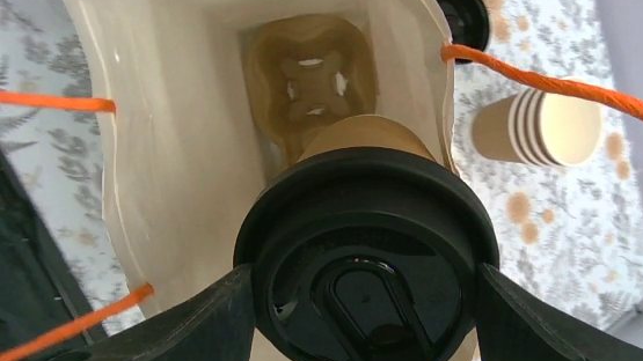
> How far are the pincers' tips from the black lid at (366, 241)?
~0.8 in
